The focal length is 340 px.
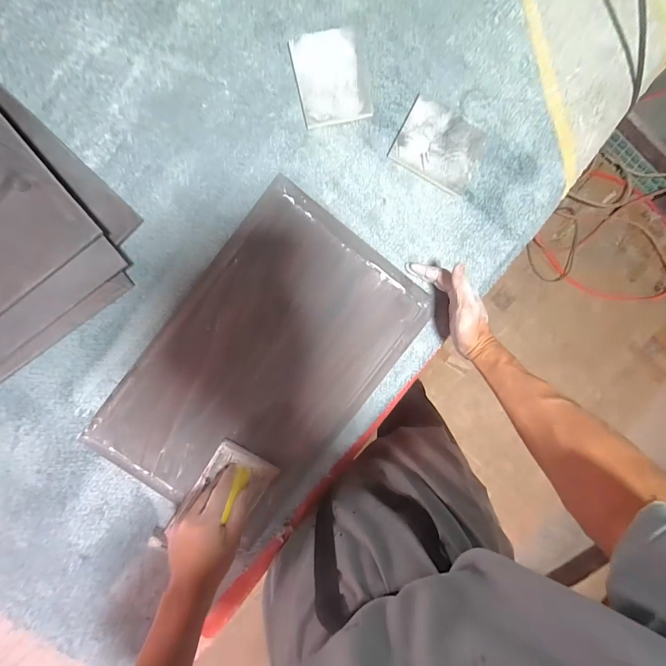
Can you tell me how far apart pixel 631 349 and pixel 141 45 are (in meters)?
1.85

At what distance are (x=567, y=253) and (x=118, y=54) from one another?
1.54m

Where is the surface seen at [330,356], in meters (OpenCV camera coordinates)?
(-0.004, 0.035, 0.509)

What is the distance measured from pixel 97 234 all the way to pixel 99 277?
0.192ft

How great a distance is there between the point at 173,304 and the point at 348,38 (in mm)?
453

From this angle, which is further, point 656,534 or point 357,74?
point 357,74

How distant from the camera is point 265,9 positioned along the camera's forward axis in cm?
48.5

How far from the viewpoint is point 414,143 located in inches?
19.61

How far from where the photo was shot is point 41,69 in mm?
464

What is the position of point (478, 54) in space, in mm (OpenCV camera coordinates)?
(220, -420, 511)

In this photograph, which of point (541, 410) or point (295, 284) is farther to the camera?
point (295, 284)

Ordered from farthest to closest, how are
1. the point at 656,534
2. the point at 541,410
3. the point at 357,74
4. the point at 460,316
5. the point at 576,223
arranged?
the point at 576,223 > the point at 357,74 > the point at 460,316 > the point at 541,410 > the point at 656,534

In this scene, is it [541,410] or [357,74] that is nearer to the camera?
[541,410]

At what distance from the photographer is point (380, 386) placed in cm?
53.6

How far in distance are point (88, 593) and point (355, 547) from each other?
458mm

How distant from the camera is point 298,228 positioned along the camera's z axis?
49.1 cm

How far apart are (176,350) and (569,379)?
148.3cm

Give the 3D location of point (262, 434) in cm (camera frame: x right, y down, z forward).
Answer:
(-10.7, 15.3, 51.1)

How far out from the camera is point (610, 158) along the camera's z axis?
1396 millimetres

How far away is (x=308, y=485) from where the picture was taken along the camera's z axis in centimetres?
54.3

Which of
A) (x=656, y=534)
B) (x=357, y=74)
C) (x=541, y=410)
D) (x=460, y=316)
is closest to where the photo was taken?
(x=656, y=534)

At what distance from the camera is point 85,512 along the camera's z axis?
51.6 cm

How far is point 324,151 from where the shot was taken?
503 millimetres
